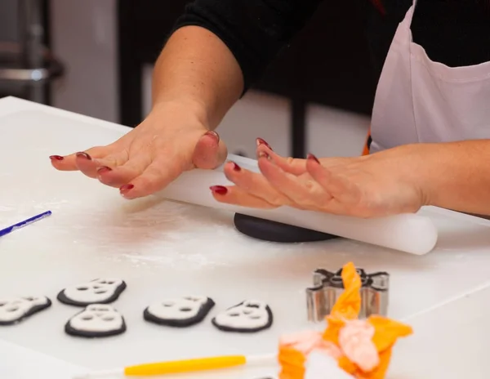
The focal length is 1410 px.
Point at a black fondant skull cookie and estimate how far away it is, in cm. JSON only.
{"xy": [179, 311], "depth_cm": 105.1}
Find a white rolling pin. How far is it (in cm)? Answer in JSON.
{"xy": [314, 220], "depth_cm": 117.0}
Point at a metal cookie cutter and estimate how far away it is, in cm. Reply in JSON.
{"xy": [336, 288], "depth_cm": 103.0}
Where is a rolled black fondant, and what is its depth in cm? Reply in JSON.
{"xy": [277, 230], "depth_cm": 118.6}
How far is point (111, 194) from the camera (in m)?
1.28
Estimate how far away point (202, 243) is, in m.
1.19
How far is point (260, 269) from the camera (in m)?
1.14
